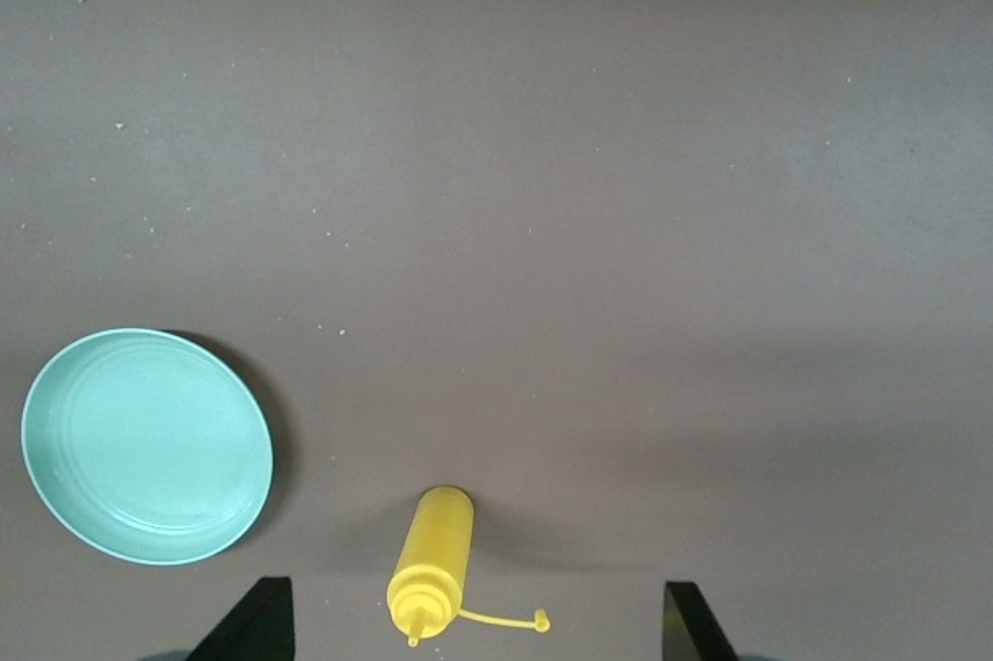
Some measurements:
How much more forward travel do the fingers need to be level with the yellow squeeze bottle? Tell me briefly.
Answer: Roughly 19.8 cm.
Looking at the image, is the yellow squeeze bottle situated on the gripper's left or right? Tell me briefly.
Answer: Left!
